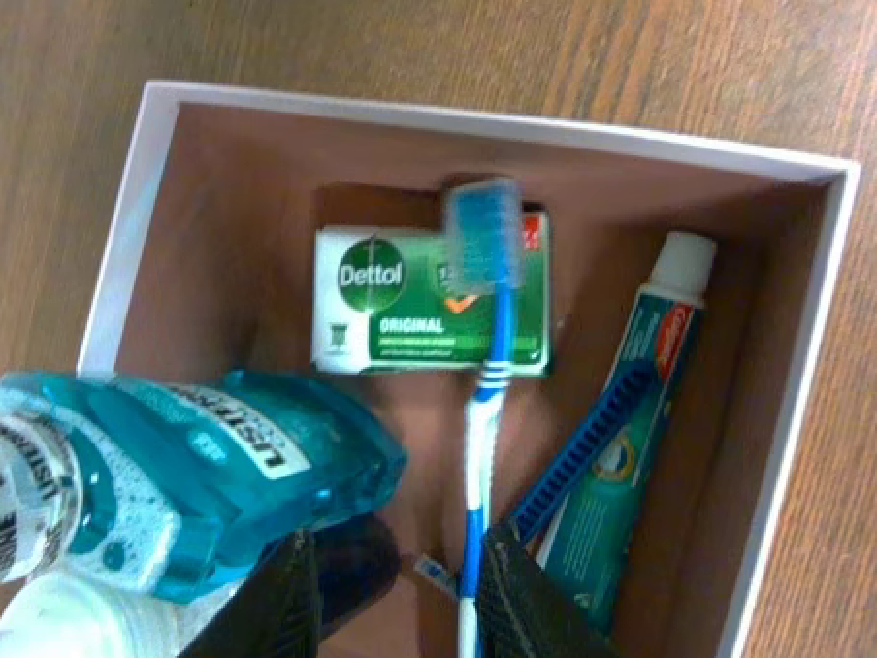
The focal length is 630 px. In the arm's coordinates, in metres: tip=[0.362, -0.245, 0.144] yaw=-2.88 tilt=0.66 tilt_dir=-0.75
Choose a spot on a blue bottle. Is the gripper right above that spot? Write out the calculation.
Blue bottle: at (127, 476)
Going straight down, the gripper lands at: (549, 467)
Offset right in the picture: about -0.068 m
Offset up in the picture: about 0.008 m
Picture right, in the arm's axes = (cos(yaw), sin(yaw)) = (cos(-2.88), sin(-2.88)) = (-0.966, -0.259)
Picture up, in the arm's axes = (-sin(yaw), cos(yaw)) = (0.259, -0.966)
Move = offset right * picture right + offset up * picture up = -0.068 * (-0.966, -0.259) + 0.008 * (0.259, -0.966) = (0.068, 0.010) m
New position = tip + move = (0.362, -0.245) + (0.068, 0.010) = (0.430, -0.235) m
Length of the move = sqrt(0.068^2 + 0.010^2) = 0.069 m
Lined up (within 0.02 m)? 0.069 >= 0.02, so no
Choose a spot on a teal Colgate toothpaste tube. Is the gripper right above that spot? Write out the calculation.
Teal Colgate toothpaste tube: at (584, 544)
Going straight down, the gripper lands at: (549, 467)
Offset right in the picture: about 0.012 m
Offset up in the picture: about -0.025 m
Picture right, in the arm's axes = (cos(yaw), sin(yaw)) = (cos(-2.88), sin(-2.88)) = (-0.966, -0.259)
Picture up, in the arm's axes = (-sin(yaw), cos(yaw)) = (0.259, -0.966)
Move = offset right * picture right + offset up * picture up = 0.012 * (-0.966, -0.259) + (-0.025) * (0.259, -0.966) = (-0.018, 0.021) m
New position = tip + move = (0.362, -0.245) + (-0.018, 0.021) = (0.344, -0.224) m
Length of the move = sqrt((-0.018)^2 + 0.021^2) = 0.028 m
Lined up (within 0.02 m)? 0.028 >= 0.02, so no
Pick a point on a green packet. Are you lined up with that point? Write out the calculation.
Green packet: at (390, 321)
Going straight down, the gripper lands at: (549, 467)
Offset right in the picture: about -0.053 m
Offset up in the picture: about 0.051 m
Picture right, in the arm's axes = (cos(yaw), sin(yaw)) = (cos(-2.88), sin(-2.88)) = (-0.966, -0.259)
Picture up, in the arm's axes = (-sin(yaw), cos(yaw)) = (0.259, -0.966)
Move = offset right * picture right + offset up * picture up = -0.053 * (-0.966, -0.259) + 0.051 * (0.259, -0.966) = (0.064, -0.036) m
New position = tip + move = (0.362, -0.245) + (0.064, -0.036) = (0.426, -0.281) m
Length of the move = sqrt(0.064^2 + (-0.036)^2) = 0.073 m
Lined up (within 0.02 m)? 0.073 >= 0.02, so no
